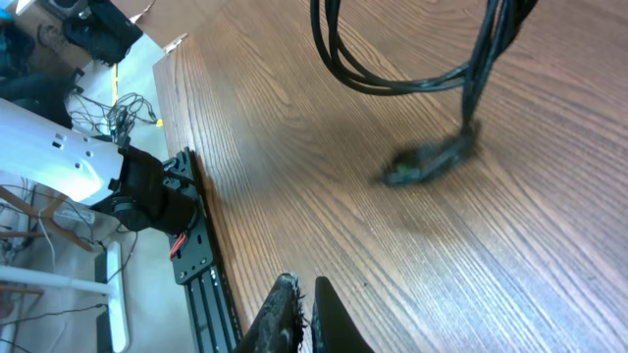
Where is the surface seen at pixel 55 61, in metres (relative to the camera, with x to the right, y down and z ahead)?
(-2.631, -1.170, 3.241)

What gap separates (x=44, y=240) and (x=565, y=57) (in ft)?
9.485

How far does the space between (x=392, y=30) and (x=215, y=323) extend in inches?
19.75

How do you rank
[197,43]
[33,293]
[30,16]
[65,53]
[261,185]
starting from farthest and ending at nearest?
[65,53] > [30,16] > [33,293] > [197,43] > [261,185]

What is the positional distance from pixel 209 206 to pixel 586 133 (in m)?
0.499

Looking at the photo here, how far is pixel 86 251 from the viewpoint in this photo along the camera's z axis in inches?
75.53

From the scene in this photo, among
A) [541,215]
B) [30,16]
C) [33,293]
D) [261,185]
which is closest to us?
[541,215]

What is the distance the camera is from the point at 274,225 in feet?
1.468

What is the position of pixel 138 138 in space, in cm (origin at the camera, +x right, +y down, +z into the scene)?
(-124.8, -26.2, 229.2)

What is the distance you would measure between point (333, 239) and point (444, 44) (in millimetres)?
320

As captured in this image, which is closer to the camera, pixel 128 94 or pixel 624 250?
pixel 624 250

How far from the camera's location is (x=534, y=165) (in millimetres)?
334

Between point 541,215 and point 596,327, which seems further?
point 541,215

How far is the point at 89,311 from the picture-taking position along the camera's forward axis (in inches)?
67.53

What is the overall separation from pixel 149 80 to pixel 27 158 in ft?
8.755

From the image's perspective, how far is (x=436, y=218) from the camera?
0.355 metres

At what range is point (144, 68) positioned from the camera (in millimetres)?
2785

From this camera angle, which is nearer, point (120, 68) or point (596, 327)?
point (596, 327)

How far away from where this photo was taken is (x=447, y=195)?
360mm

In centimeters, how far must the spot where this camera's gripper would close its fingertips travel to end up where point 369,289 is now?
28.1

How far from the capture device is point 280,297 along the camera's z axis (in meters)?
0.076

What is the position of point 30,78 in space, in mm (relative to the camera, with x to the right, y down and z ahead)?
(-1374, -471, 1546)

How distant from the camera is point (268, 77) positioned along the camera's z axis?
0.601 metres

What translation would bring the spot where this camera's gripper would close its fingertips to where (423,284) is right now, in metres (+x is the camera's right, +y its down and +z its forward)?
(0.117, 0.080, 0.236)

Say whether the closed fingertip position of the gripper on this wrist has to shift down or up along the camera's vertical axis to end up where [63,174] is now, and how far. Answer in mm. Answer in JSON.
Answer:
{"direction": "up", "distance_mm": 36}

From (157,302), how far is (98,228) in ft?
2.614

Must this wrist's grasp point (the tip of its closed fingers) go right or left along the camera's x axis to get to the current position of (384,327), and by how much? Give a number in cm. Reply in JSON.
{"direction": "right", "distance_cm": 7.6}
